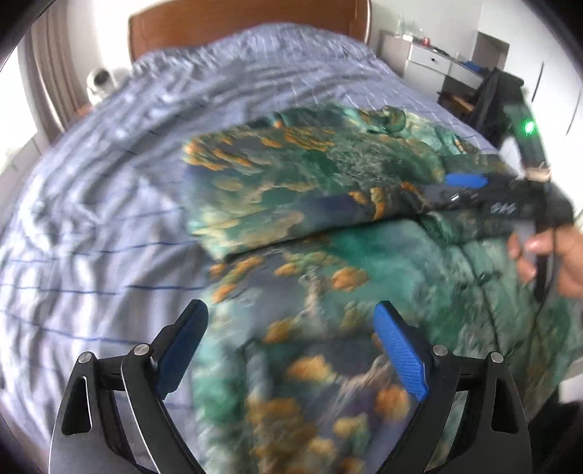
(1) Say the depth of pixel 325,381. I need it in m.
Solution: 0.132 m
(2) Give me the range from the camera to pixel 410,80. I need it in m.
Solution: 1.274 m
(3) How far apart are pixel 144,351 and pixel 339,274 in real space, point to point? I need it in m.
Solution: 0.149 m
